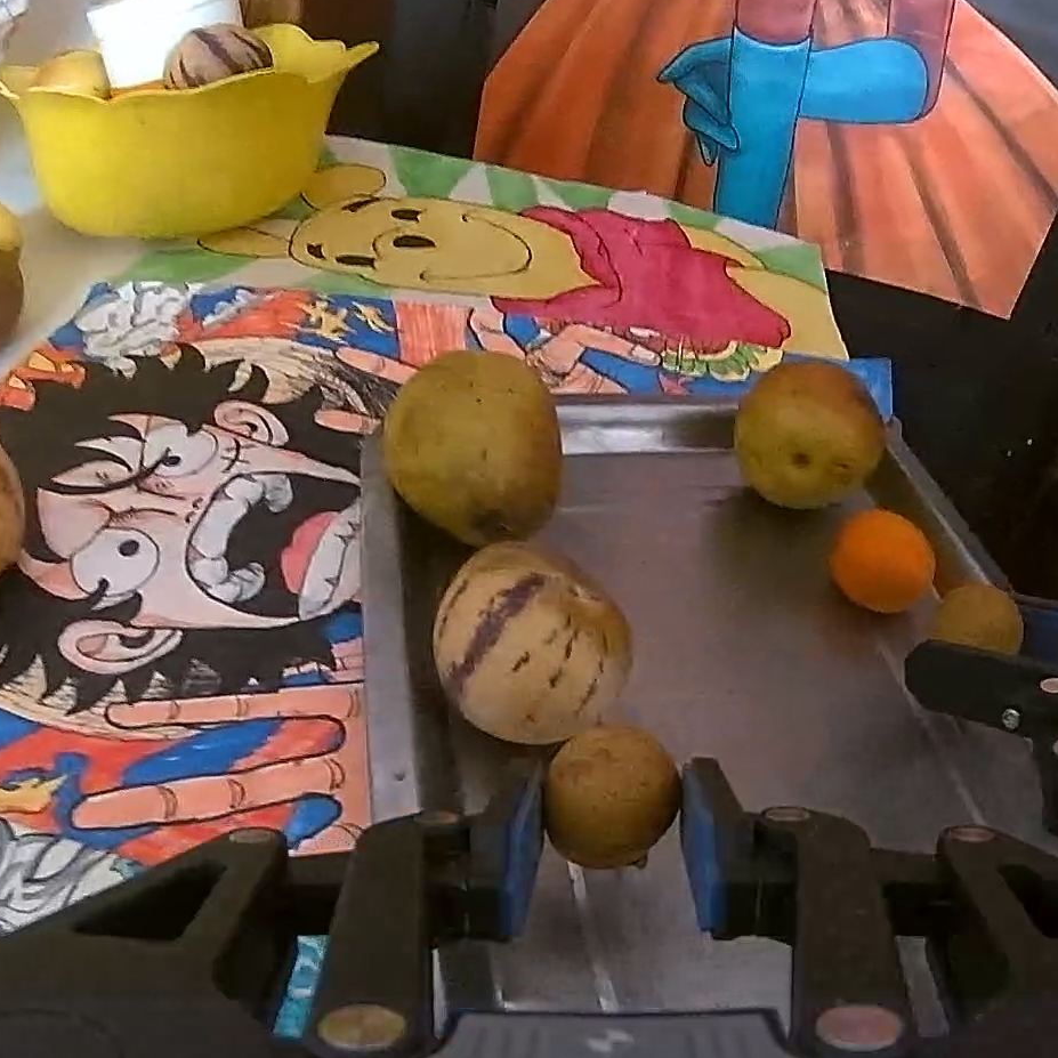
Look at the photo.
Q: how wide would u say the striped melon-like fruit at pixel x=531, y=647 is
(Unit: mm)
A: 46
Q: ok so the striped melon-like fruit at pixel x=531, y=647 and the small orange at pixel x=879, y=554, which one is further away from the camera in this shot
A: small orange
Q: Which has the larger distance to the camera, the yellow fruit at pixel x=809, y=425 or the yellow bowl?
A: yellow bowl
Q: What gripper opening do I need for the yellow fruit at pixel x=809, y=425, in mm?
A: 51
